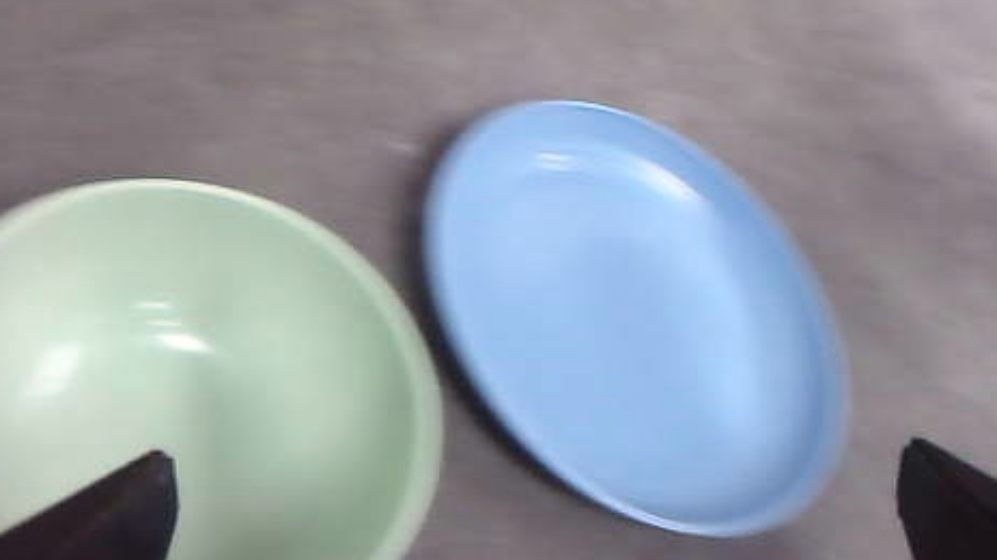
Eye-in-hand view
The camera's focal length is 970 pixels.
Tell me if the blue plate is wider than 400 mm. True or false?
false
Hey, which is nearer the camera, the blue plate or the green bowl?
green bowl
